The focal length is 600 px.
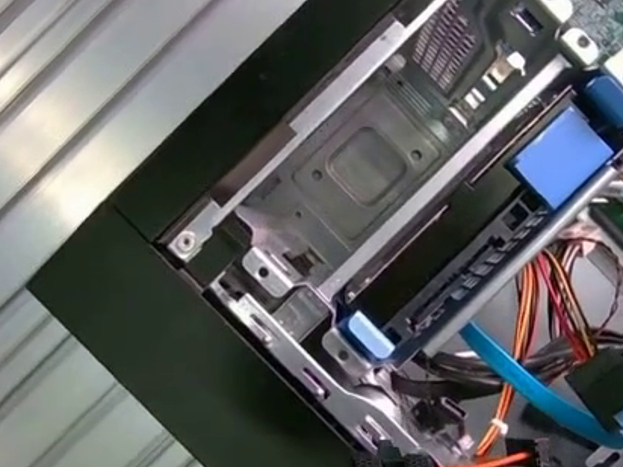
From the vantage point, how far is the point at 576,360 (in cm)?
27.0

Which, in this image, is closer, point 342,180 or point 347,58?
point 347,58

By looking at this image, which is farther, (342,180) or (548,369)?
(342,180)

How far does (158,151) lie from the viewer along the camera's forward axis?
175mm

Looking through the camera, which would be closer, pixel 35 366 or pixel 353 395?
pixel 353 395

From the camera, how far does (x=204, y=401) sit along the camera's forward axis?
0.576 ft

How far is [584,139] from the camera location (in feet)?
0.60

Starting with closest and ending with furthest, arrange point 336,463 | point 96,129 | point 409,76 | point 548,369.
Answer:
point 336,463 < point 548,369 < point 409,76 < point 96,129

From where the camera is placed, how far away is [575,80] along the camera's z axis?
0.610 feet

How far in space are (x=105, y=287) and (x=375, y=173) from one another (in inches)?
7.79

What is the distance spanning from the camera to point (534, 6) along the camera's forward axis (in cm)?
18.6

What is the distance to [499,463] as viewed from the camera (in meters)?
0.17

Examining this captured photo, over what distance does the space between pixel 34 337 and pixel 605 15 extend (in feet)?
1.23

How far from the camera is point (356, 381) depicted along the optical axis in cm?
18.8

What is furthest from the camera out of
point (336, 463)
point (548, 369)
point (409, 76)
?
point (409, 76)

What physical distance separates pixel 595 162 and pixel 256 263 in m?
0.11

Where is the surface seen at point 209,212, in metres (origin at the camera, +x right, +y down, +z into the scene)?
(-0.030, -0.006, 0.181)

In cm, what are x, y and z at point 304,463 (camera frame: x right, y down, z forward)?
(-0.2, 6.8, 17.4)

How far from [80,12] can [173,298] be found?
0.25 meters

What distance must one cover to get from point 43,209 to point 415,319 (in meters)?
0.26

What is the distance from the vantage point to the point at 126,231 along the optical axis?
0.18 m

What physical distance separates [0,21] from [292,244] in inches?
9.07

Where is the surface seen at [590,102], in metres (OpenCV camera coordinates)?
(0.087, -0.041, 0.181)
